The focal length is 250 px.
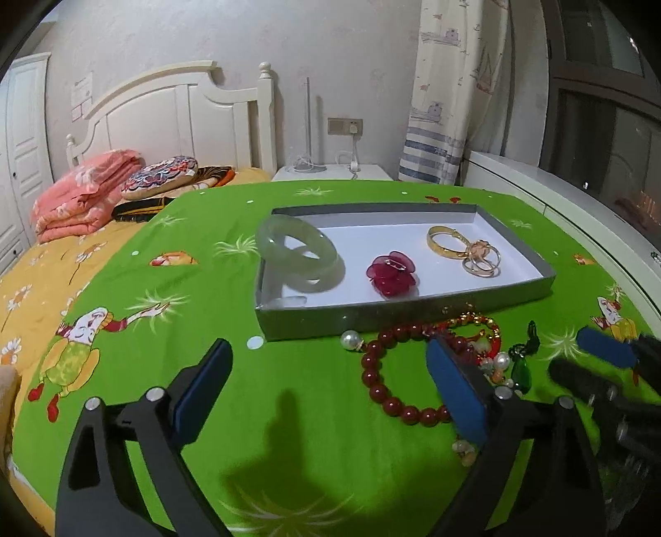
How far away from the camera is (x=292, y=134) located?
1.144m

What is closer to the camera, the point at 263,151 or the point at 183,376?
the point at 183,376

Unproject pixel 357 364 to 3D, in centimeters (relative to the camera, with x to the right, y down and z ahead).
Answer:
(1.8, 6.3, 16.3)

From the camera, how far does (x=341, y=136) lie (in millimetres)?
1161

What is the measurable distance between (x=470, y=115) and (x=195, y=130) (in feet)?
4.089

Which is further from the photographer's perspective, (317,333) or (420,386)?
(317,333)

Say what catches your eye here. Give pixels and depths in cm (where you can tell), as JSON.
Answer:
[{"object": "grey shallow box", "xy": [372, 320], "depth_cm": 17.6}, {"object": "white ledge", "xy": [578, 194]}, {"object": "nightstand", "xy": [331, 174]}, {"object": "pale jade bangle", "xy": [300, 254]}, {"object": "red flower clip", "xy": [391, 275], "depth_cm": 20.5}, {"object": "red bead bracelet", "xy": [384, 382]}]

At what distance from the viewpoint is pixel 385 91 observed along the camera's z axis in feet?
3.351

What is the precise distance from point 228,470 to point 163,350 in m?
0.108

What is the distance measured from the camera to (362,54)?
89.8cm

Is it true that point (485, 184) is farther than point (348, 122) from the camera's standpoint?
No

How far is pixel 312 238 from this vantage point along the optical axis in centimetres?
25.6

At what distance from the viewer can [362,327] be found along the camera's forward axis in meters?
0.180

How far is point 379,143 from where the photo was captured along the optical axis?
46.63 inches

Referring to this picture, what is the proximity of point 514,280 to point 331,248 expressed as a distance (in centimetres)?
20.8

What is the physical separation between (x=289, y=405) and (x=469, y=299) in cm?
15.1

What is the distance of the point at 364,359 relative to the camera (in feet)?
0.525

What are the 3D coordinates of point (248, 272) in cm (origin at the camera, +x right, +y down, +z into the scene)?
(-8.1, 0.1, 24.5)
